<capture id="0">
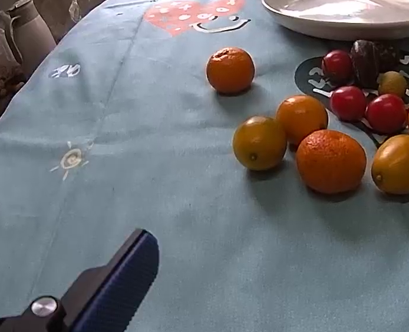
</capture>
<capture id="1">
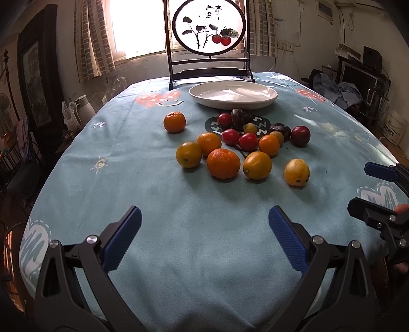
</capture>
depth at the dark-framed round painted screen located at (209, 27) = 46.5cm.
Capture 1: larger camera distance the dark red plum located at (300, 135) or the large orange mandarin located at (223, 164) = The dark red plum.
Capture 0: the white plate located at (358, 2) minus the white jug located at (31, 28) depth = -51.4cm.
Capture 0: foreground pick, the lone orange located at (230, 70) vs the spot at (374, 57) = The spot at (374, 57).
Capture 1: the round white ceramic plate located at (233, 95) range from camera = 45.2cm.
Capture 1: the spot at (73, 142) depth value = 29.7cm.
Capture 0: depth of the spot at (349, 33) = 32.5cm.
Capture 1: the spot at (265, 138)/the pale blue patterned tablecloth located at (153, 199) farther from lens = The spot at (265, 138).
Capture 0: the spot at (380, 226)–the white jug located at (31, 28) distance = 107.6cm.
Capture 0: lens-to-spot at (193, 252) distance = 21.6cm.
